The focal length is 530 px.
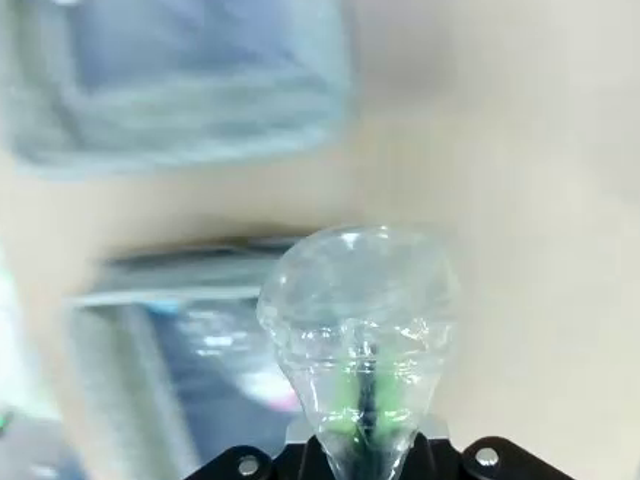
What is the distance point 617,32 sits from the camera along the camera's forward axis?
30.1 centimetres

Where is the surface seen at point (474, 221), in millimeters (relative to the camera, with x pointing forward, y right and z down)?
(364, 108, -13)

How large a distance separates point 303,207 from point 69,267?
20.4 centimetres

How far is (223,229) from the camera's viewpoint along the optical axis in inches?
15.00

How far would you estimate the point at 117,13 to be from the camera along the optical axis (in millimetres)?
317

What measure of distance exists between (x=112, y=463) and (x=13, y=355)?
0.212 meters

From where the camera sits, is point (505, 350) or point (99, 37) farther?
point (505, 350)

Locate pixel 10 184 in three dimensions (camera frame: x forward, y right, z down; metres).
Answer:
(0.382, -0.251, -0.046)

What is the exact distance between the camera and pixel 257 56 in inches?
12.73

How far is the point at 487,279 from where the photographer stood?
380 millimetres

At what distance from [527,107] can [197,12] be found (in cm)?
22.3

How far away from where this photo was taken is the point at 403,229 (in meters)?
0.368

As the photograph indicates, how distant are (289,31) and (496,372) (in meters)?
0.304

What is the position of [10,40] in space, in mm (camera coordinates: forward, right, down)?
(285, -198, -128)

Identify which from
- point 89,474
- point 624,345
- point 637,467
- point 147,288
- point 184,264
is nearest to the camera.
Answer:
point 147,288

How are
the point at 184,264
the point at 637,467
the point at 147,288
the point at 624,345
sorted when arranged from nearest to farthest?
the point at 147,288 → the point at 184,264 → the point at 624,345 → the point at 637,467

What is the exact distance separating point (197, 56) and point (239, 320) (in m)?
0.178

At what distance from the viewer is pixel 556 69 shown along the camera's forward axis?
12.46 inches

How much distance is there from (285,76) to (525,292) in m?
0.234

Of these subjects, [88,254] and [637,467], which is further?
[637,467]

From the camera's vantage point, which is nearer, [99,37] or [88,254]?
[99,37]

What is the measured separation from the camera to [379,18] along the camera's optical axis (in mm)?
314

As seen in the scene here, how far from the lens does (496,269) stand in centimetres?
37.7
